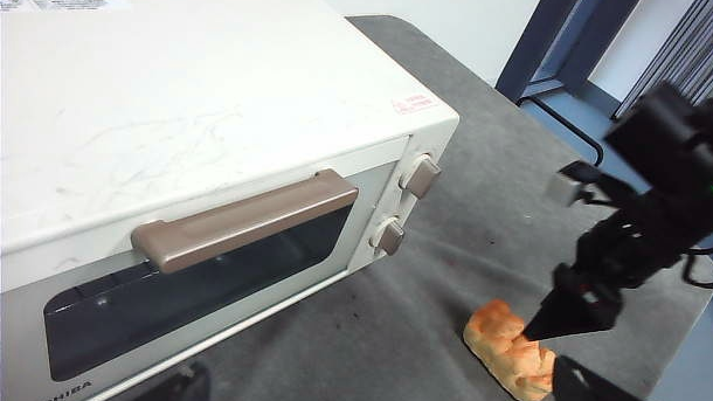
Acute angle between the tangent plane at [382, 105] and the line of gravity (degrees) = 89
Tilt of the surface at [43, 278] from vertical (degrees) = 6
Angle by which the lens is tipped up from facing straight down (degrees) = 53
